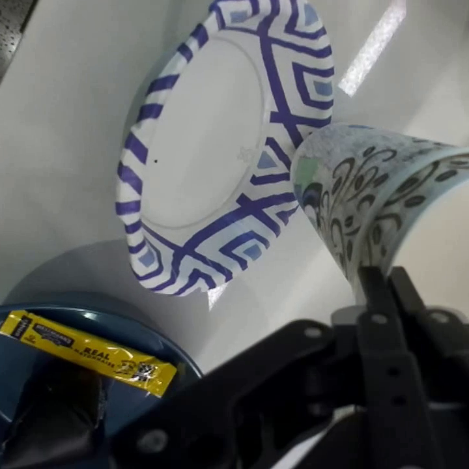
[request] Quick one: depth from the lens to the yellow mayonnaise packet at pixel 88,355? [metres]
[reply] Roughly 0.308 metres.
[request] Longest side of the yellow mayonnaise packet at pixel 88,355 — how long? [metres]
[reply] That's around 0.109 metres.
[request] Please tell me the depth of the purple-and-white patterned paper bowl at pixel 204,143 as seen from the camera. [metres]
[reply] Around 0.278 metres.
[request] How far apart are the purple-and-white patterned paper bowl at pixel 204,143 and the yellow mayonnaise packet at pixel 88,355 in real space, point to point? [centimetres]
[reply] They're about 15.7 centimetres apart.
